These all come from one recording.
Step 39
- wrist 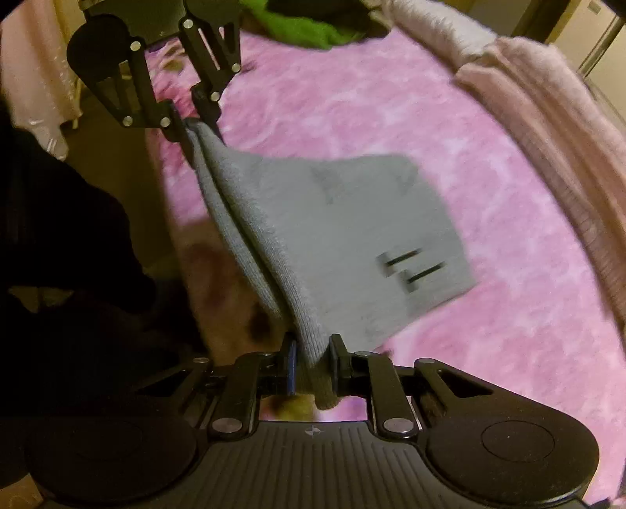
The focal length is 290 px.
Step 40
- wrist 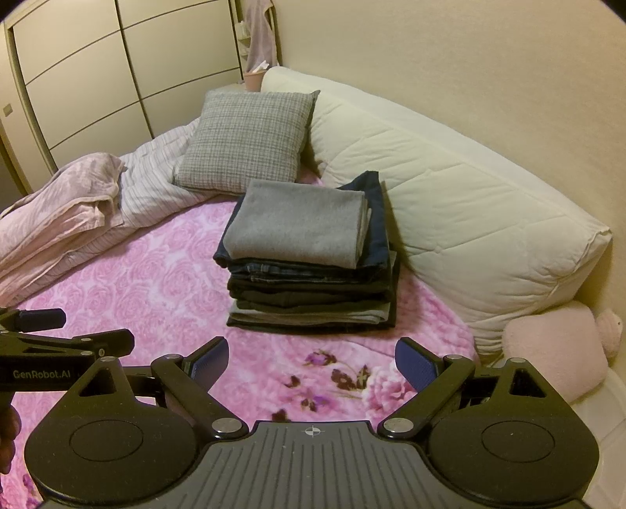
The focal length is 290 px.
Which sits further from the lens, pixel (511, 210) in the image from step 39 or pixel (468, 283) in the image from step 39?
Pixel (511, 210) in the image from step 39
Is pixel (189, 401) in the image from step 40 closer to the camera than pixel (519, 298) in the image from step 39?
Yep
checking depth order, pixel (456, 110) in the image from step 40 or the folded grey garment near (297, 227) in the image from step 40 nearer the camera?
The folded grey garment near (297, 227) in the image from step 40
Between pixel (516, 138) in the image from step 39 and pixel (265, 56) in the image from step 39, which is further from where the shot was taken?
Pixel (516, 138) in the image from step 39
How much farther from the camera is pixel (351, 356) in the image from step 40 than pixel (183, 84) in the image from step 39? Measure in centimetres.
12.6 cm
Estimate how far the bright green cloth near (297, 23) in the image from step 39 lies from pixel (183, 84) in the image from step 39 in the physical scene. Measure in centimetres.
34.1 cm
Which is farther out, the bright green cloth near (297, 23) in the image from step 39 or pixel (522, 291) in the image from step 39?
The bright green cloth near (297, 23) in the image from step 39
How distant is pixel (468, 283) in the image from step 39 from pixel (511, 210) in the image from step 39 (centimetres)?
22.4 cm
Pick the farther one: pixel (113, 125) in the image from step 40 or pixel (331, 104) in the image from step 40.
Pixel (113, 125) in the image from step 40
